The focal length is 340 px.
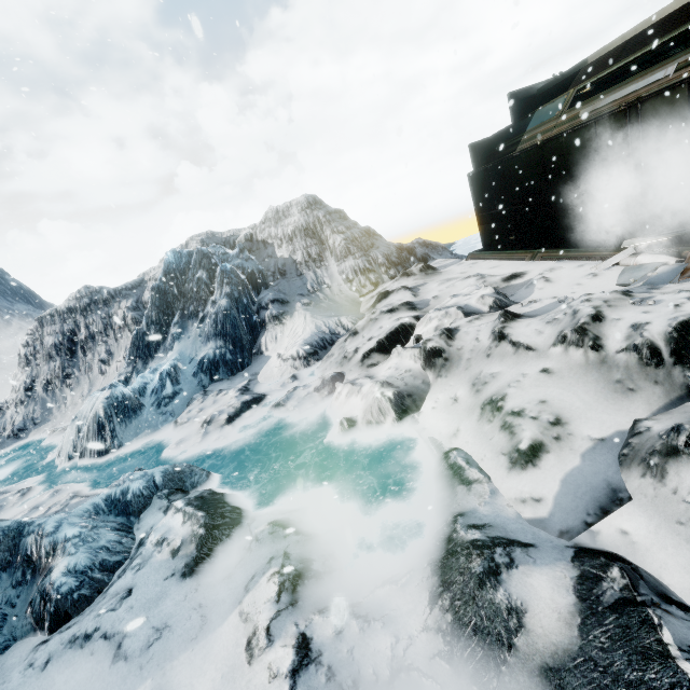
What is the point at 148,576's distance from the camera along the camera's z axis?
4551 mm

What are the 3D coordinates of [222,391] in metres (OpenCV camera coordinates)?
(-3.69, 1.41, 10.40)

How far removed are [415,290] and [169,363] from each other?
28.7 feet

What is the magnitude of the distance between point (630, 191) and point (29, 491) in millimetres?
15877

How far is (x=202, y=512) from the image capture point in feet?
16.5

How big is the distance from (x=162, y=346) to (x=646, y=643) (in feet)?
49.2

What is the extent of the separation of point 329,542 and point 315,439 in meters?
2.81

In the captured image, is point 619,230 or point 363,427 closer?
point 363,427

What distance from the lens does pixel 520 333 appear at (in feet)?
18.4

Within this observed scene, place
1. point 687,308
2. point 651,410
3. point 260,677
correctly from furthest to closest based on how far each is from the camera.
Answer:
point 687,308 → point 651,410 → point 260,677

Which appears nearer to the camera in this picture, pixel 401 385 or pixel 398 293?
pixel 401 385

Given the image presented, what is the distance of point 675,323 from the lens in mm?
3889

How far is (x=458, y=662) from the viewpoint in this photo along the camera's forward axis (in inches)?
110

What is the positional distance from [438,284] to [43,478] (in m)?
12.9

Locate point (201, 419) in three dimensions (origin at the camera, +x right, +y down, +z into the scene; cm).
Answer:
(-390, 203, 936)

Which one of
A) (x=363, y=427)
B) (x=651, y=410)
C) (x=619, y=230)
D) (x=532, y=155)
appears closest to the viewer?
(x=651, y=410)

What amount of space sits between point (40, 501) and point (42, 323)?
1303 centimetres

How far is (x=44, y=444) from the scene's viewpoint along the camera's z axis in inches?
503

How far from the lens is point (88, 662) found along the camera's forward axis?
12.5 feet

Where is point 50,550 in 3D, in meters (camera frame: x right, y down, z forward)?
(-4.30, 3.00, 5.03)

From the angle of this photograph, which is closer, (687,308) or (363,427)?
(687,308)

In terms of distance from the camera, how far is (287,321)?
13312mm

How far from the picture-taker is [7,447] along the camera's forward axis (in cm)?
1388
